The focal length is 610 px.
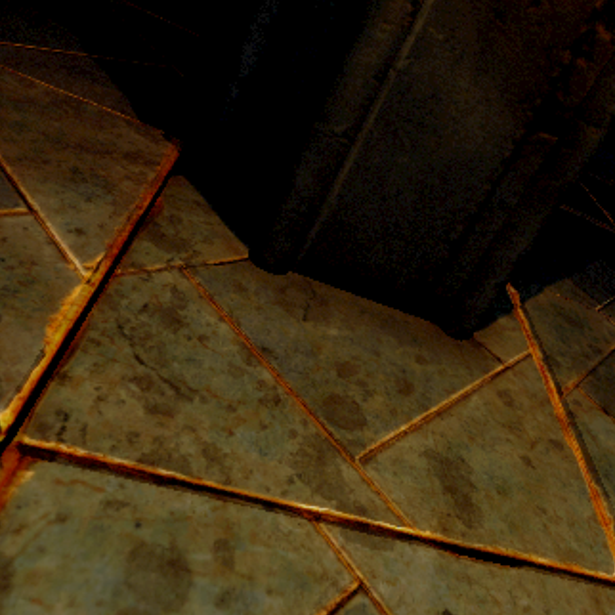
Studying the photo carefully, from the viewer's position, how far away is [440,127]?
129 centimetres

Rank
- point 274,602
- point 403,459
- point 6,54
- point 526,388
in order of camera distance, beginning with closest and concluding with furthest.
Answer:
1. point 274,602
2. point 403,459
3. point 526,388
4. point 6,54

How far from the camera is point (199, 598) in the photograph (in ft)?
2.81

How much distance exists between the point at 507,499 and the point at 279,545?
501mm

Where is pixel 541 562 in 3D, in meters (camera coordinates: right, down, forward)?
(0.43, 0.46, 1.12)

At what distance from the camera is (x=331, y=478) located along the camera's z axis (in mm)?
1094

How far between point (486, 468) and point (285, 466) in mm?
438

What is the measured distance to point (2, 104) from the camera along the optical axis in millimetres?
1579

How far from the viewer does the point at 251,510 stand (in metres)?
0.97

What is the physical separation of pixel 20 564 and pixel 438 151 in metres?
1.02

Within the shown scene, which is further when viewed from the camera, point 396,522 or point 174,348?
point 174,348

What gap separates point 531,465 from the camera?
51.7 inches

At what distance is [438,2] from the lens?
1.13m

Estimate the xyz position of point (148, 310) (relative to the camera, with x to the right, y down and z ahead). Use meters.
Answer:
(-0.29, 0.00, 1.24)

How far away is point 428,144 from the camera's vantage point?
4.31ft

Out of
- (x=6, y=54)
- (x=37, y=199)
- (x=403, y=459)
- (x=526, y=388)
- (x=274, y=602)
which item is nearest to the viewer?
(x=274, y=602)

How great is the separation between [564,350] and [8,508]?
4.69 feet

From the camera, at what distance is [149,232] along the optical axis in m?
1.43

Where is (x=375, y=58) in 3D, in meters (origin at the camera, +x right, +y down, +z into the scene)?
(0.14, -0.50, 1.18)

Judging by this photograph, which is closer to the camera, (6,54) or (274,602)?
(274,602)

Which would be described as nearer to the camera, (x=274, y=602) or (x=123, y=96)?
(x=274, y=602)

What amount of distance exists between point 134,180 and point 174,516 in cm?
89

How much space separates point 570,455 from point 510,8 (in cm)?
101
